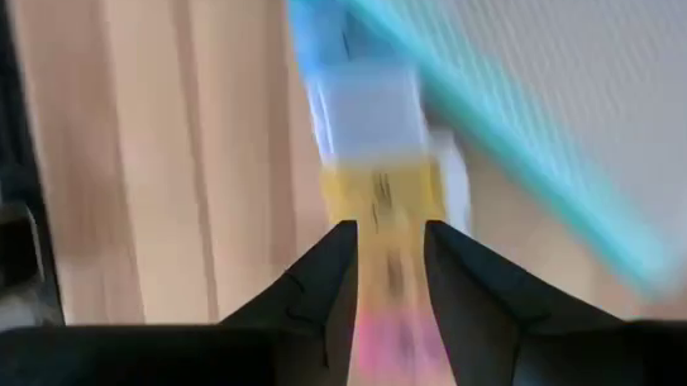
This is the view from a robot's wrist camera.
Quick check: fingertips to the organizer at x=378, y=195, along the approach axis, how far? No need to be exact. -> 5 centimetres
